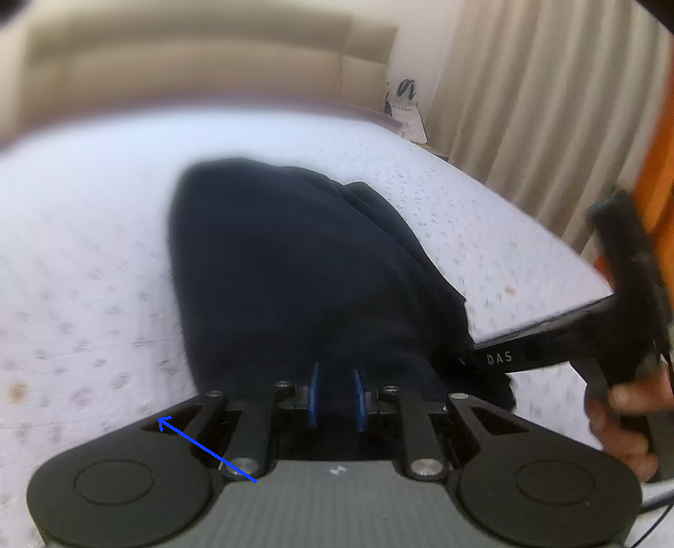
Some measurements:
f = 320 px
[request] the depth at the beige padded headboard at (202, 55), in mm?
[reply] 979 millimeters
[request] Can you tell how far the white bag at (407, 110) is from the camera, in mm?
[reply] 1753 millimeters
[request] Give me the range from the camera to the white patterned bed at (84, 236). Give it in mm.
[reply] 308 millimeters
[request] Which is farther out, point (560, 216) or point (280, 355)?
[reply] Point (560, 216)
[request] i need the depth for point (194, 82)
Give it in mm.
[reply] 1034 millimeters
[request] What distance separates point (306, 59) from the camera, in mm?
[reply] 1194 millimeters
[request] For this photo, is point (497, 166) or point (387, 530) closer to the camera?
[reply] Point (387, 530)
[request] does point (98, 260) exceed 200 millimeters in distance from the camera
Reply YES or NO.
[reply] YES
